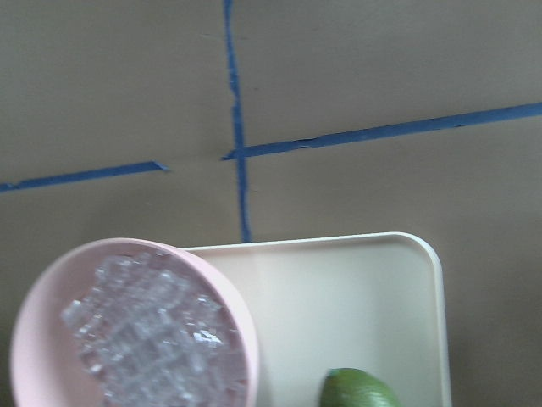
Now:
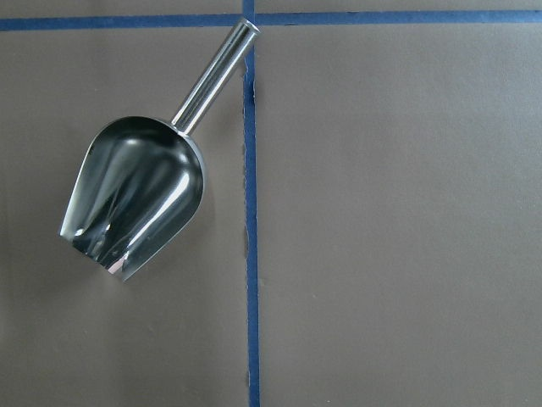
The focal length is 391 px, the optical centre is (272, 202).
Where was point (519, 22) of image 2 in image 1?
out of view
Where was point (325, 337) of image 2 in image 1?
out of view
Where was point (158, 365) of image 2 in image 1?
out of view
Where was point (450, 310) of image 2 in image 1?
out of view
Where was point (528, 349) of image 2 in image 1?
out of view
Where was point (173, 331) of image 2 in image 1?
out of view
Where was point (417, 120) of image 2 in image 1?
out of view
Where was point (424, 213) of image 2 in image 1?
out of view
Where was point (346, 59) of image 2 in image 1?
out of view
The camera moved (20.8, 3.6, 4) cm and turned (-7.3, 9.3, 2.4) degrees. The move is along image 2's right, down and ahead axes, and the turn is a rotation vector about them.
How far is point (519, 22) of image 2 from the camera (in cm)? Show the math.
Same point in image 1: out of view, so can't triangulate
Depth ~ 33.3 cm
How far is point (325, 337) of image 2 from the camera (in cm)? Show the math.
Same point in image 1: out of view, so can't triangulate
Depth ~ 36.2 cm
